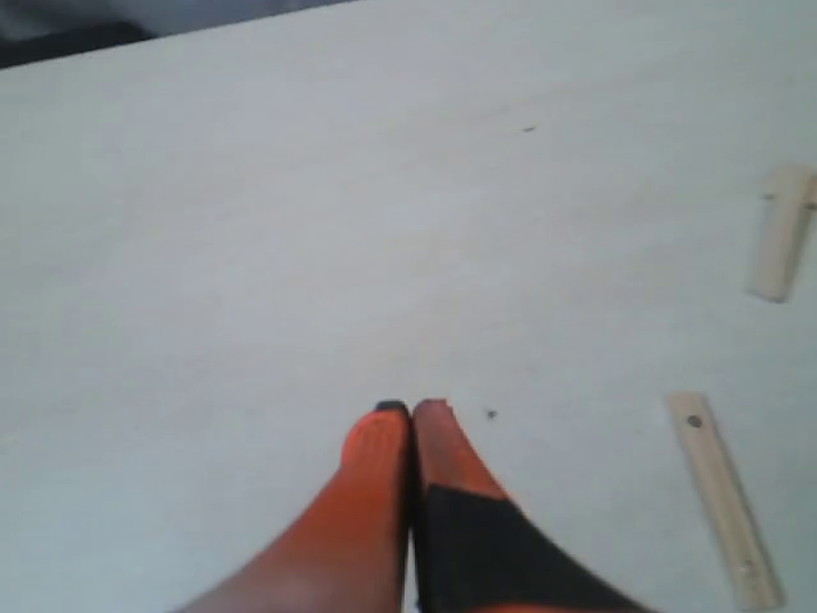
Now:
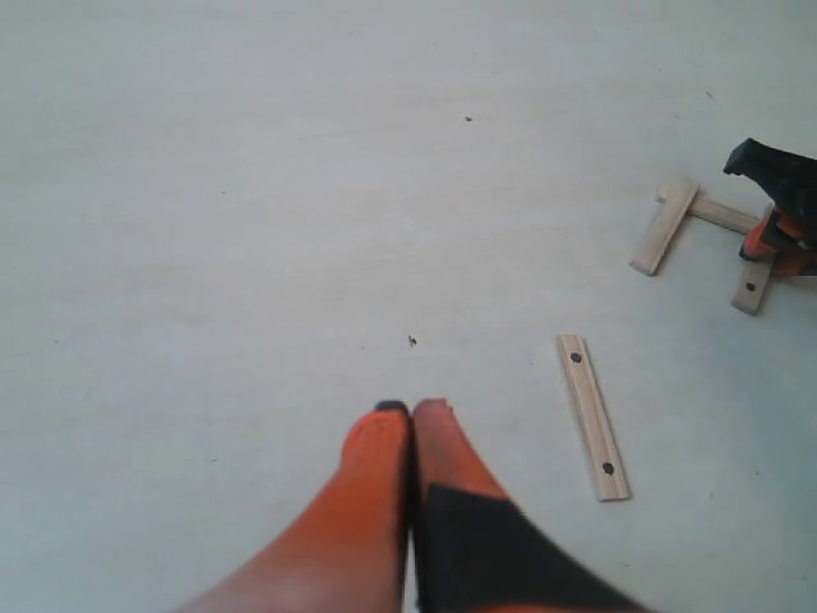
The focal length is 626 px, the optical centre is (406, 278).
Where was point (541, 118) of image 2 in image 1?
[619, 116]
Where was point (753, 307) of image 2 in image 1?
out of view
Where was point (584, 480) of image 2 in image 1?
[719, 583]
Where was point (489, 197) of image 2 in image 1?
[566, 228]
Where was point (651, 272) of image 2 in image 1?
[777, 297]
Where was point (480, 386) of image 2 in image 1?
[580, 471]
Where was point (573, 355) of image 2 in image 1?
[691, 418]
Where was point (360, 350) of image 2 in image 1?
hidden
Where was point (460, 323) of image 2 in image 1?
[547, 394]
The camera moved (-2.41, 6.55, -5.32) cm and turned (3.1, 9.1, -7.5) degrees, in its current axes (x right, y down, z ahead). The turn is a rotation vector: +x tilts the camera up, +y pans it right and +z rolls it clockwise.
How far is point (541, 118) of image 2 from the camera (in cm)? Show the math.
In image 1: (619, 116)
Lens distortion: small
Corrected for the turn = (619, 116) rotated by (-3.1, -9.1, 7.5) degrees = (527, 179)
Shift in y = 179 - 118 = 61 px
Pixels from centre = 179 - 278 = -99 px
Depth = (focal length × move down - pixels from centre × move ahead) / shift = (626 × 6.55 - (-99) × (-5.32)) / 61 = (4100.3 - 526.68) / 61 = 3573.62 / 61 = 58.6 cm
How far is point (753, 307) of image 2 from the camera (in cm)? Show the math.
In image 1: out of view, so can't triangulate
Depth by eye ≈ 48.0 cm
